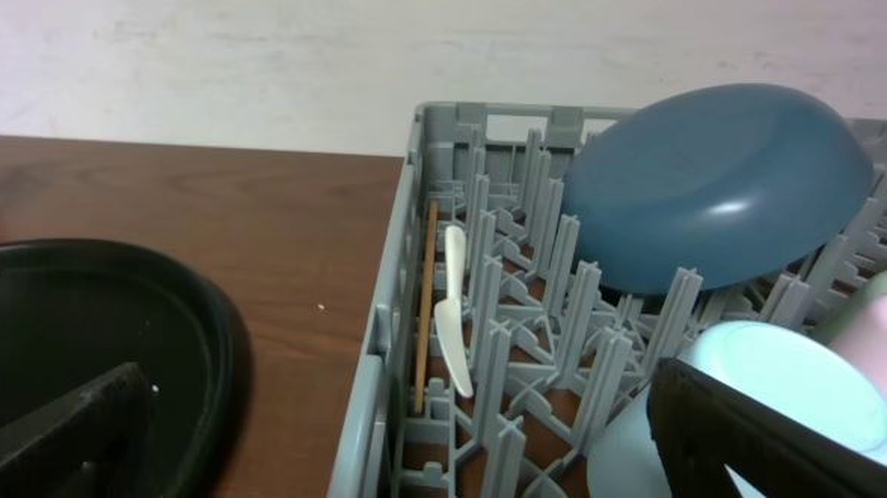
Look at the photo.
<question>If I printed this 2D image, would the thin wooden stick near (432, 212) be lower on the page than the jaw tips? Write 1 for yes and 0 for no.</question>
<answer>0.</answer>
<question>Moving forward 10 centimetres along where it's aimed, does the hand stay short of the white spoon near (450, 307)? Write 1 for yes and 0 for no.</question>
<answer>1</answer>
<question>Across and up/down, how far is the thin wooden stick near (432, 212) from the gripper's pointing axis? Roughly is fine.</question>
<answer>You'd move 3 centimetres to the right and 11 centimetres down.</answer>
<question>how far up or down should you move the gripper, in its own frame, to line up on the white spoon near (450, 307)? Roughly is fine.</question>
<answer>In the tool frame, the vertical correction needed to align with the white spoon near (450, 307) is 12 centimetres down.</answer>
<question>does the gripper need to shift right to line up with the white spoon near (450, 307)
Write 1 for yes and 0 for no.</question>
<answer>1</answer>
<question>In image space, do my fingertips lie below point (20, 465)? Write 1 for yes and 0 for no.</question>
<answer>0.</answer>
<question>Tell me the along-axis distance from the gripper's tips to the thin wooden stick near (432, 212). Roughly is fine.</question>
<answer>I'd say 35 centimetres.</answer>
